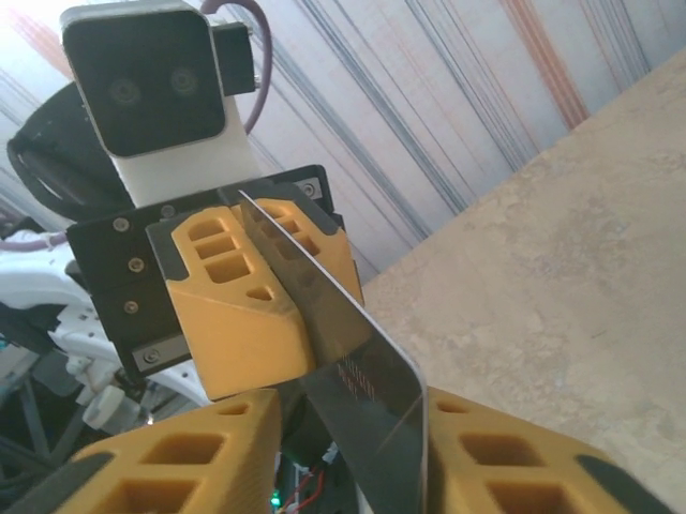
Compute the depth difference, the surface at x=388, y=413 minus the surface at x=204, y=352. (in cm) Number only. -3.5
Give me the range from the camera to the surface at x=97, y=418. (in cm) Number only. 81.7
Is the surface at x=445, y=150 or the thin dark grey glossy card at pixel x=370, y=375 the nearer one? thin dark grey glossy card at pixel x=370, y=375
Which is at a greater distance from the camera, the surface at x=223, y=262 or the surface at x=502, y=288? surface at x=502, y=288
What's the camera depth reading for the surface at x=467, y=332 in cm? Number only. 47.0
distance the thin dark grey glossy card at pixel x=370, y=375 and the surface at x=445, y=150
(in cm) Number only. 64.5
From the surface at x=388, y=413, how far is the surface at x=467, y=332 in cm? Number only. 42.5
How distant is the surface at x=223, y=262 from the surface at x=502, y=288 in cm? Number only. 42.7
